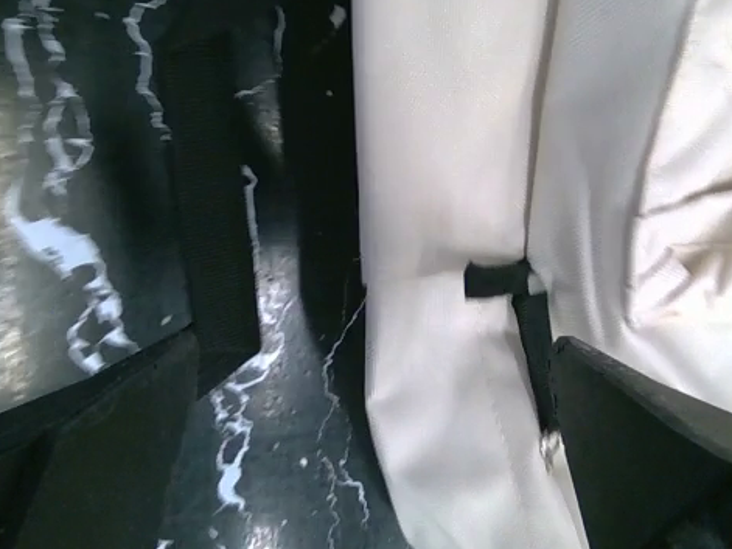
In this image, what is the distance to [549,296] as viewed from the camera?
0.20 m

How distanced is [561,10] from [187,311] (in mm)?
159

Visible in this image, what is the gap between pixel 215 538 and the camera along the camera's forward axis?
0.25 meters

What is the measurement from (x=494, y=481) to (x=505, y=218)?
0.296 ft

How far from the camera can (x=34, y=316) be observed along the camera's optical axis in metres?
0.20

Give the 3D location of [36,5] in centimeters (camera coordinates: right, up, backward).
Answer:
(-9.8, 8.0, -18.1)

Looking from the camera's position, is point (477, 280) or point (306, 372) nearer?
point (477, 280)

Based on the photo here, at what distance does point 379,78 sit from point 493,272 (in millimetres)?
73

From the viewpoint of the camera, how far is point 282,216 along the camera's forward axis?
22.3 cm

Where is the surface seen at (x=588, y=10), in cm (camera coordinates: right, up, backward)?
(6.3, 7.5, -16.9)

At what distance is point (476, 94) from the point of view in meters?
0.18

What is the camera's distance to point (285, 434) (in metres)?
0.25

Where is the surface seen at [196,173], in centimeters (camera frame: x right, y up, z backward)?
(-5.8, 3.5, -21.0)

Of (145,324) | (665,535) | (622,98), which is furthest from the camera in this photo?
(145,324)

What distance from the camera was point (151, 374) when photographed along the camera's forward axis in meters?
0.12

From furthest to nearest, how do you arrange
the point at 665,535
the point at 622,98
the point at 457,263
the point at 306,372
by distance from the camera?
the point at 306,372, the point at 457,263, the point at 622,98, the point at 665,535

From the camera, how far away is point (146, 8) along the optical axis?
19.0 cm

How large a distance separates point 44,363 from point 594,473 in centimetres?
18.2

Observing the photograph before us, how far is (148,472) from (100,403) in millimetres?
27

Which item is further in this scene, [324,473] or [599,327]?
[324,473]

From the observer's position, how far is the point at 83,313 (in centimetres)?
21.0

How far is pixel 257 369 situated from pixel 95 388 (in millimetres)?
132

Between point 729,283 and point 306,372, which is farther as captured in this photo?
point 306,372
